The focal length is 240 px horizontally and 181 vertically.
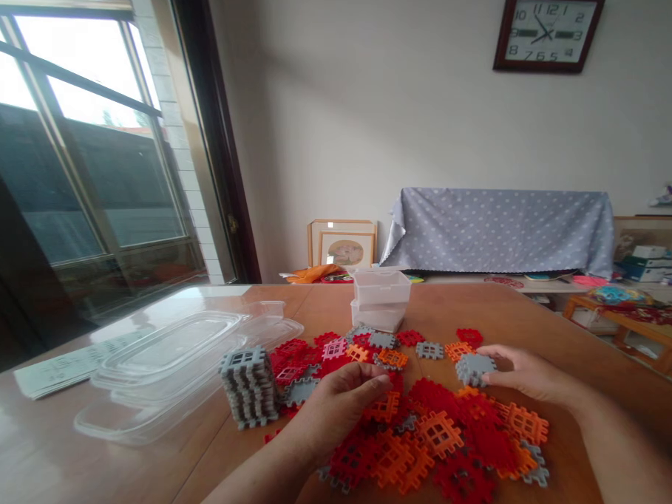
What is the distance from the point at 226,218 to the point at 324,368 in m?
1.347

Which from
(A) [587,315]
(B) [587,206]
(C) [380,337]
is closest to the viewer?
(C) [380,337]

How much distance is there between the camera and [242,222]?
5.259 feet

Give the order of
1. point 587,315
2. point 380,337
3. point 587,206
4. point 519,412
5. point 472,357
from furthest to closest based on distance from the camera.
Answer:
point 587,315
point 587,206
point 380,337
point 472,357
point 519,412

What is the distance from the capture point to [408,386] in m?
0.371

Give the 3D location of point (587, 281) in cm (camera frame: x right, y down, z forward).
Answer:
(180.8, 28.1, 136.3)

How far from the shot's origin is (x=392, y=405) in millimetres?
324

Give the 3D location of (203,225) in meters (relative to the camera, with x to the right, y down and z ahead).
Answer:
(-0.794, -0.216, 1.686)

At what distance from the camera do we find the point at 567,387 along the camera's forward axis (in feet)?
0.775

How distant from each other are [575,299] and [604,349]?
3.863ft

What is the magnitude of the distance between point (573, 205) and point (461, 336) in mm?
1575

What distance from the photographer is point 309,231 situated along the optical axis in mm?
1810

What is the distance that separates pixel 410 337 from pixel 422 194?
1.111m

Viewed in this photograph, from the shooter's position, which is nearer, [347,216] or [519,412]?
[519,412]

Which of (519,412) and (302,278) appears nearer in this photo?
(519,412)

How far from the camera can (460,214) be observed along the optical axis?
1345 millimetres

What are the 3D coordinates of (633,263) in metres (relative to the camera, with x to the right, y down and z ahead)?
(2.195, 0.109, 1.334)

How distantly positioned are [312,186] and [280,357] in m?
1.464

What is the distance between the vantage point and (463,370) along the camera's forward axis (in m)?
0.361

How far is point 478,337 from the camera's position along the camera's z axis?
481 mm

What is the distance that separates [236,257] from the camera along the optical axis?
5.420 ft

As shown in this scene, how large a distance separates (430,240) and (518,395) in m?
1.208
